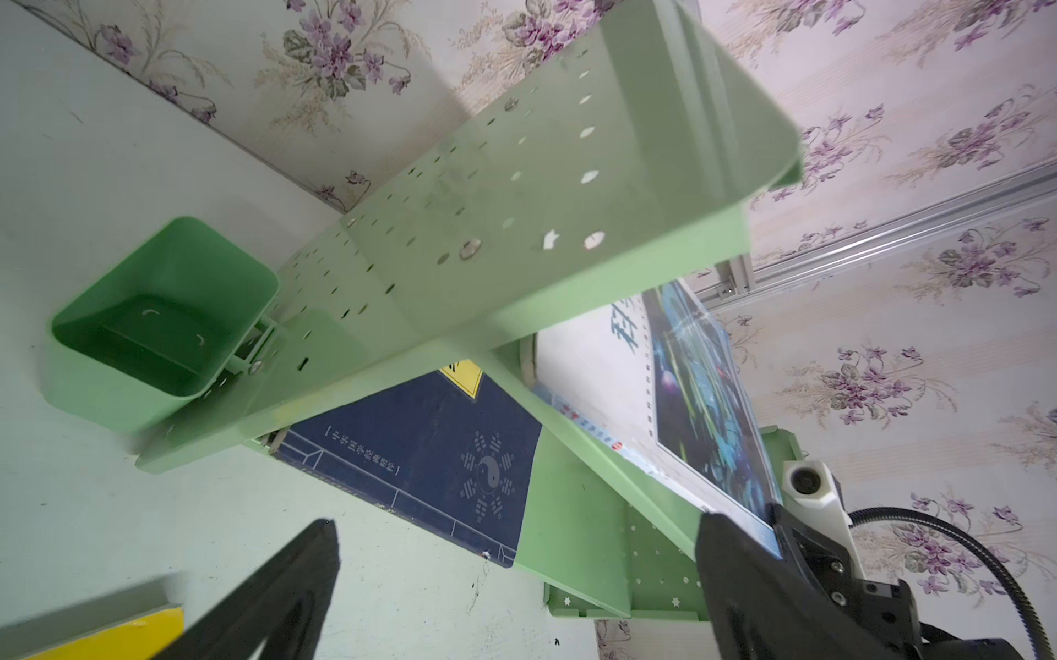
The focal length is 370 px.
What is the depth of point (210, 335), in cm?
27.5
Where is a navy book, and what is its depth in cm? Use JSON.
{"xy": [446, 457], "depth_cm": 24.6}
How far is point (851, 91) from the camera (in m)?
0.432
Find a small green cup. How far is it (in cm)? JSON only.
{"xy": [160, 326], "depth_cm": 25.1}
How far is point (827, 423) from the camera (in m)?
0.602
